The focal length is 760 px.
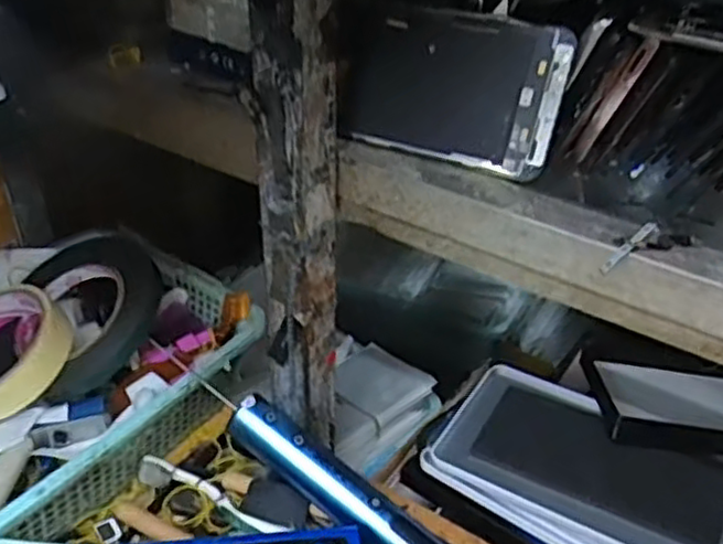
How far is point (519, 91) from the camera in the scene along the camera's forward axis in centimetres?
35.9

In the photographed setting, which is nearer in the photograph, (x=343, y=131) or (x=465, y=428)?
(x=343, y=131)

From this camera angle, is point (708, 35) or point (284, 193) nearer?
point (708, 35)

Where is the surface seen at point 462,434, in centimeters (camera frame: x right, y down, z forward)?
(6.3, 10.1, 47.7)

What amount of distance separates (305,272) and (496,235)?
0.103m

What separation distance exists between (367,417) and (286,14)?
38.5 cm

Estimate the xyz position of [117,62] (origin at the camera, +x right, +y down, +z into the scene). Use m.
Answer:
(-0.148, -0.127, 0.463)

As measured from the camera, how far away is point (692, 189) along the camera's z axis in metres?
0.347

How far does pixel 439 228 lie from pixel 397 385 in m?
0.313

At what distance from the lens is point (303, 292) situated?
40.5cm

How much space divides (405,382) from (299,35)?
396 mm

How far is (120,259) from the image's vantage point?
1.650ft

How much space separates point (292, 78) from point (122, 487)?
28.4cm

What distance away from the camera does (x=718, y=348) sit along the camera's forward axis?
1.039ft

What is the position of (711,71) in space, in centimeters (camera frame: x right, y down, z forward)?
(15.6, -8.9, 33.8)

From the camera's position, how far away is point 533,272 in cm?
35.1

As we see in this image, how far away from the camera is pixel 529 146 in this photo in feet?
1.175

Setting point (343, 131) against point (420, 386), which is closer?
point (343, 131)

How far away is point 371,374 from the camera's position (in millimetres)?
668

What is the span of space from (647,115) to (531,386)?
0.696 ft

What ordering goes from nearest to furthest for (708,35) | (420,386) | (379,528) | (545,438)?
(708,35), (379,528), (545,438), (420,386)

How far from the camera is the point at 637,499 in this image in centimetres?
43.8

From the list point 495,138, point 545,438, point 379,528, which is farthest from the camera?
point 545,438
